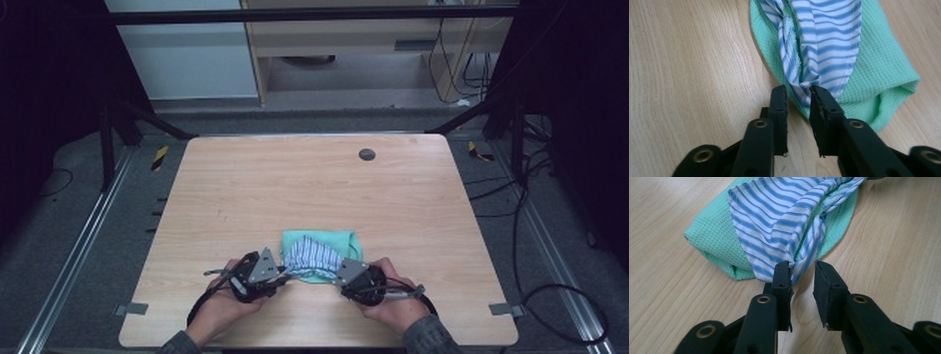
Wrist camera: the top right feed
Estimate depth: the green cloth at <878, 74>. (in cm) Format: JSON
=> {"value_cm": 13.2}
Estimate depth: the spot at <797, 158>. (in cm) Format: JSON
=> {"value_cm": 11.4}
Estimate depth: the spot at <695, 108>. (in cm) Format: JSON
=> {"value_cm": 10.4}
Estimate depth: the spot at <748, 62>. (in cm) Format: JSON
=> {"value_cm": 12.4}
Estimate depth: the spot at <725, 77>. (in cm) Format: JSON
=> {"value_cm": 11.5}
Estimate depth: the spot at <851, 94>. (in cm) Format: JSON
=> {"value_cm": 12.7}
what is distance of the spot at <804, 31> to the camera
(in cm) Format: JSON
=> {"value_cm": 12.1}
